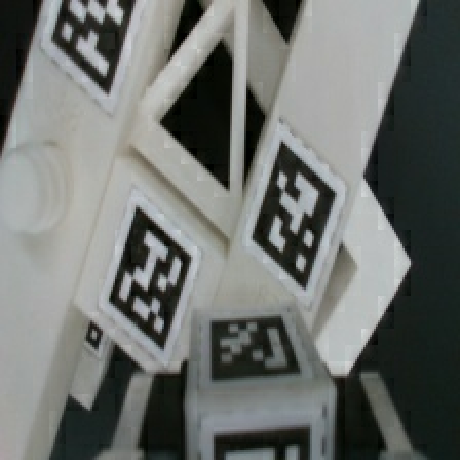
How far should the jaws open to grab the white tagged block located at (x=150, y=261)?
approximately 1.6 in
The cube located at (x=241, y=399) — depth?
approximately 2.5 in
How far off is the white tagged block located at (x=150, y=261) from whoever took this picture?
approximately 4.3 in
